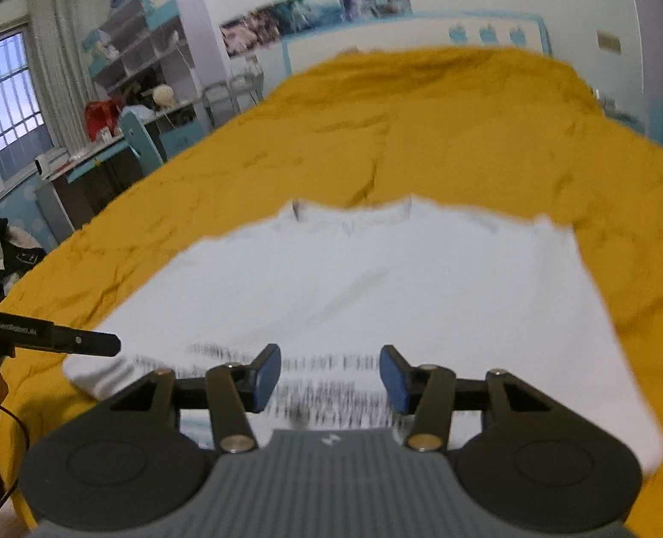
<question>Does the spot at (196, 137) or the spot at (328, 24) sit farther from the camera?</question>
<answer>spot at (196, 137)</answer>
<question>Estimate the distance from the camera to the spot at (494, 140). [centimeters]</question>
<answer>59.7</answer>
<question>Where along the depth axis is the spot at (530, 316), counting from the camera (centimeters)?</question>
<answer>22.8</answer>
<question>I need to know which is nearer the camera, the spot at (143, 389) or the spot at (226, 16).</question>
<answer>spot at (143, 389)</answer>
